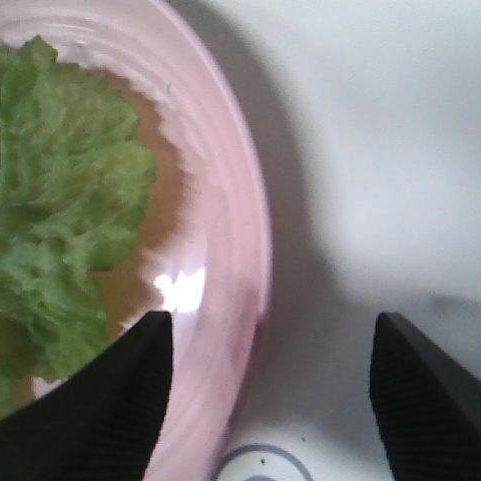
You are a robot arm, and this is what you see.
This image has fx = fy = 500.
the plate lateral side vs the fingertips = left
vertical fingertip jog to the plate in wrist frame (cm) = 0.2 up
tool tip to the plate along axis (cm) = 4.2
